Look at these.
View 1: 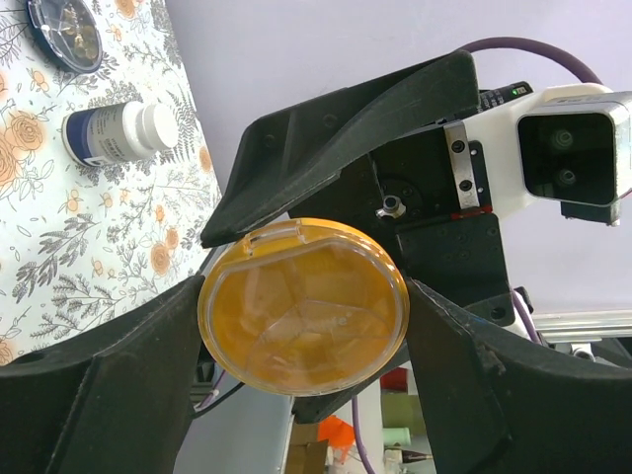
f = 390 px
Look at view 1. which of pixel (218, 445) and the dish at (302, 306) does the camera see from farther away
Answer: Pixel (218, 445).
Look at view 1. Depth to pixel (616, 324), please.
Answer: 74.1 cm.
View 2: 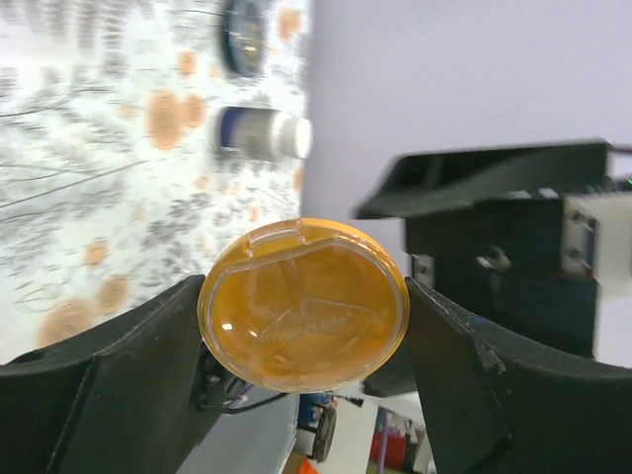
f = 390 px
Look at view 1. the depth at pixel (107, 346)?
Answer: 8.2 cm.
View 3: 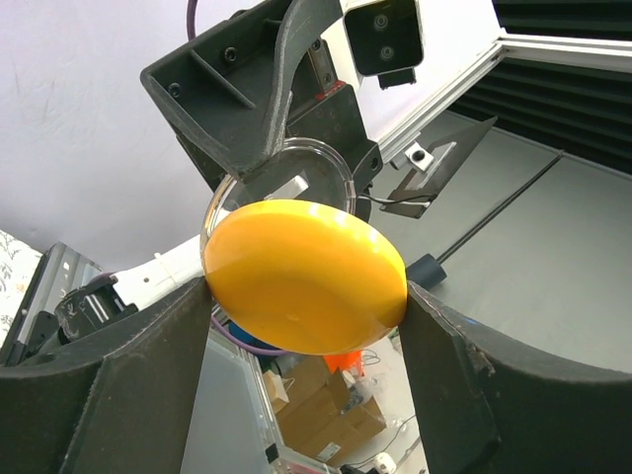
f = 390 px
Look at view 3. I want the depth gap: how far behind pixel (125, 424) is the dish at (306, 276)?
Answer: 3.3 cm.
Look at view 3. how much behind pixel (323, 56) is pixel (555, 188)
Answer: 276.7 cm.
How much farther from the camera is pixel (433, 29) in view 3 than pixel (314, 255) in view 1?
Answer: 62.4 cm.
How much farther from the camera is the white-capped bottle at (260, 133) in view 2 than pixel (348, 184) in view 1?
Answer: 17.2 cm.
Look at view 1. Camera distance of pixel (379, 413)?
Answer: 263.2 cm.
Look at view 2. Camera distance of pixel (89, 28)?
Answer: 23.0 cm.
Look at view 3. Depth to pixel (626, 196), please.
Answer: 269.6 cm.
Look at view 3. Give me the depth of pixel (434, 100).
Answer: 80.6 cm.
